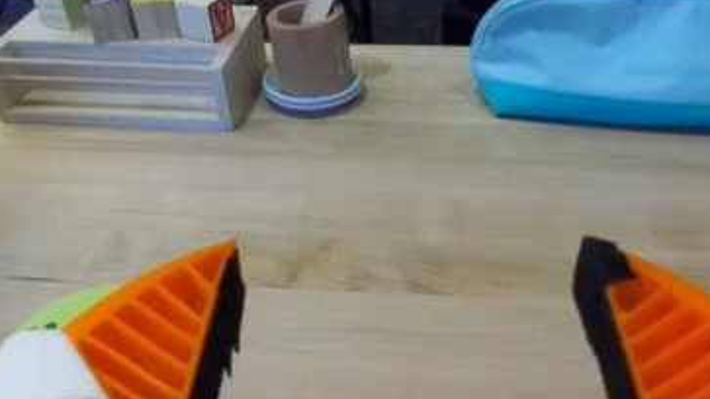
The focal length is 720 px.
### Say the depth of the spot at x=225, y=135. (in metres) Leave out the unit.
0.537

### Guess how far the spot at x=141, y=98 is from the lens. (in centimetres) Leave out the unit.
55.5

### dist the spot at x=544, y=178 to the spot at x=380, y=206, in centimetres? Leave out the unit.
11.4

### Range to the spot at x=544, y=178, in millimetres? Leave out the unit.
476

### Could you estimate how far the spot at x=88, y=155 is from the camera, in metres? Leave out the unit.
0.525

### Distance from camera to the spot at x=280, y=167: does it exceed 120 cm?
no

